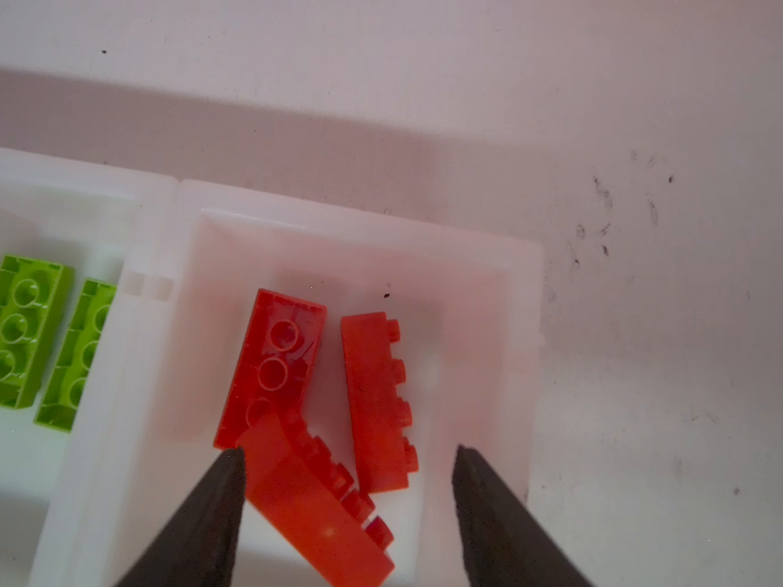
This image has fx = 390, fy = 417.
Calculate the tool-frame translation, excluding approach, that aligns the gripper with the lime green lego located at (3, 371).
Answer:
left by 159 millimeters, then down by 43 millimeters
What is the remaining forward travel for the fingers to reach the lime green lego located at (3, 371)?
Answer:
~79 millimeters
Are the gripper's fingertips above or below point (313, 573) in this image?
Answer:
above
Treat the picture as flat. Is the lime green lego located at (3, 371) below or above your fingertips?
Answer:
above
